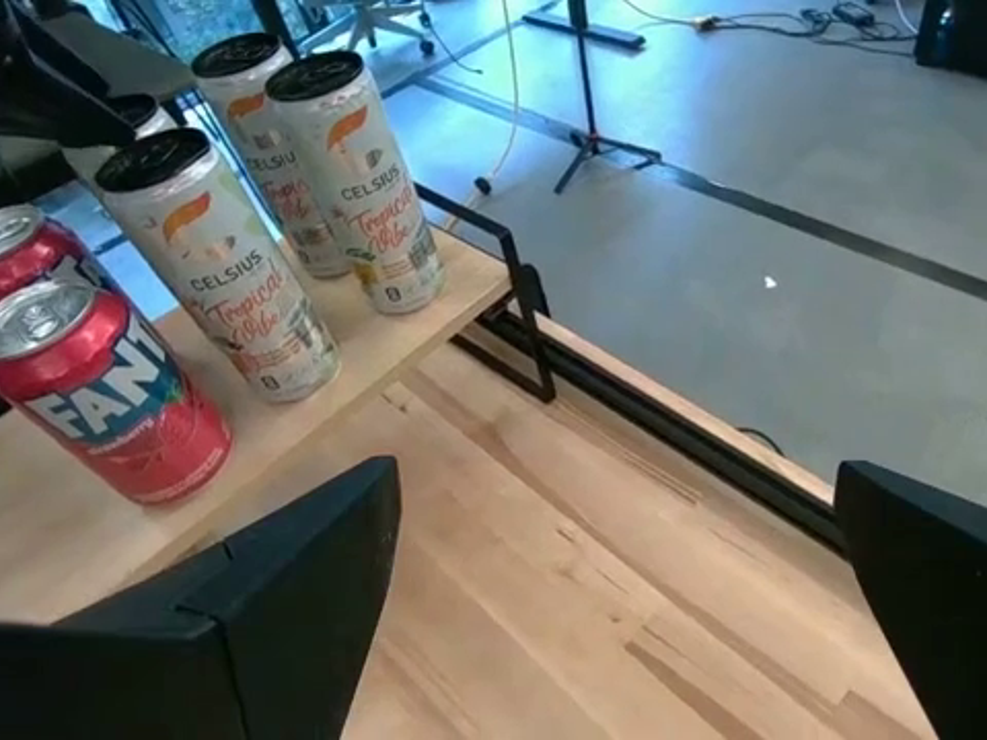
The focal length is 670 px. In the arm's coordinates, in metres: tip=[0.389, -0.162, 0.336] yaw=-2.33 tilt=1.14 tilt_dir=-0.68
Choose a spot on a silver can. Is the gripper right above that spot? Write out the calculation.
Silver can: pixel (136, 109)
Going straight down, the gripper lands: below the picture
Offset right in the picture ≈ -0.254 m
Offset up in the picture ≈ 0.287 m
Picture right, in the arm's axes = (cos(yaw), sin(yaw)) = (cos(-2.33), sin(-2.33)) = (-0.688, -0.725)
Picture up, in the arm's axes = (-sin(yaw), cos(yaw)) = (0.725, -0.688)
Move = offset right × picture right + offset up × picture up = -0.254 × (-0.688, -0.725) + 0.287 × (0.725, -0.688) = (0.383, -0.013) m
Goal = tip + move = (0.389, -0.162) + (0.383, -0.013) = (0.772, -0.175) m
Distance to move = √(0.383² + (-0.013)²) = 0.383 m
Lined up (within 0.02 m)? 0.383 ≥ 0.02, so no
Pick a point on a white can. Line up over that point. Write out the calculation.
White can: pixel (177, 198)
Going straight down, the gripper lands: below the picture
Offset right in the picture ≈ -0.202 m
Offset up in the picture ≈ 0.207 m
Picture right, in the arm's axes = (cos(yaw), sin(yaw)) = (cos(-2.33), sin(-2.33)) = (-0.688, -0.725)
Picture up, in the arm's axes = (-sin(yaw), cos(yaw)) = (0.725, -0.688)
Move = offset right × picture right + offset up × picture up = -0.202 × (-0.688, -0.725) + 0.207 × (0.725, -0.688) = (0.289, 0.004) m
Goal = tip + move = (0.389, -0.162) + (0.289, 0.004) = (0.678, -0.158) m
Distance to move = √(0.289² + 0.004²) = 0.289 m
Lined up before moving (within 0.02 m)? 0.289 ≥ 0.02, so no
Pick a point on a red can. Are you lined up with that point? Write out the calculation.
Red can: pixel (13, 247)
Going straight down, the gripper lands: below the picture
Offset right in the picture ≈ -0.322 m
Offset up in the picture ≈ 0.227 m
Picture right, in the arm's axes = (cos(yaw), sin(yaw)) = (cos(-2.33), sin(-2.33)) = (-0.688, -0.725)
Picture up, in the arm's axes = (-sin(yaw), cos(yaw)) = (0.725, -0.688)
Move = offset right × picture right + offset up × picture up = -0.322 × (-0.688, -0.725) + 0.227 × (0.725, -0.688) = (0.386, 0.077) m
Goal = tip + move = (0.389, -0.162) + (0.386, 0.077) = (0.775, -0.085) m
Distance to move = √(0.386² + 0.077²) = 0.394 m
Lined up (within 0.02 m)? 0.394 ≥ 0.02, so no
